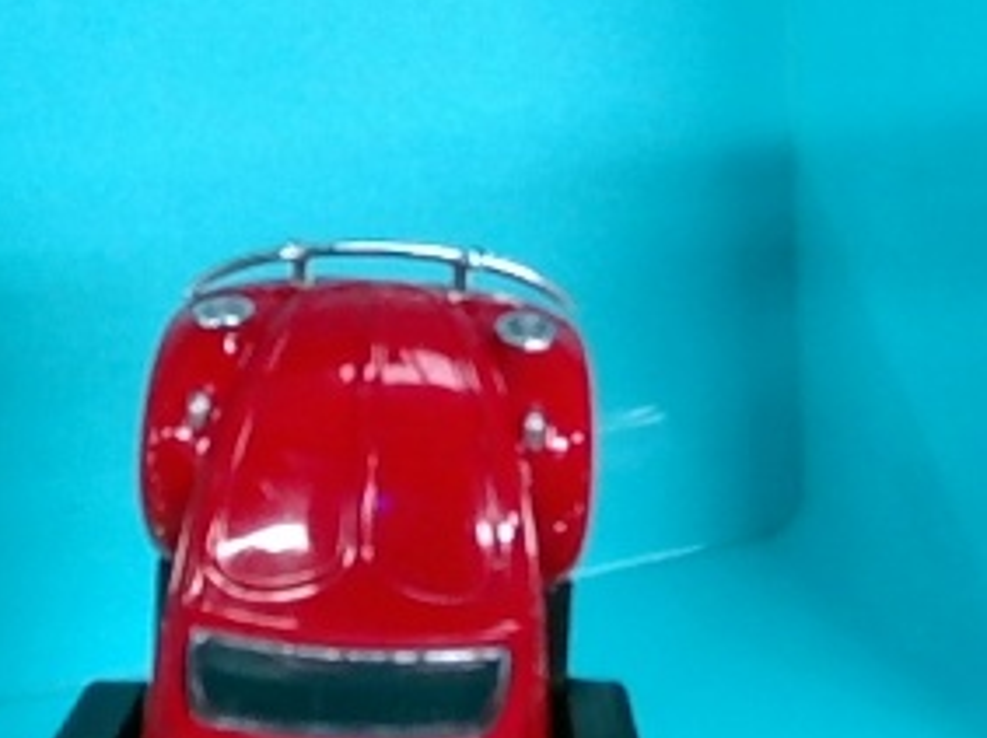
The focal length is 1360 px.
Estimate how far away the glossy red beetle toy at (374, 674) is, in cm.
12.6
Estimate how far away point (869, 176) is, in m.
0.274
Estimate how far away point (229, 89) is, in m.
0.270
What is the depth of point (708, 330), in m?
0.311
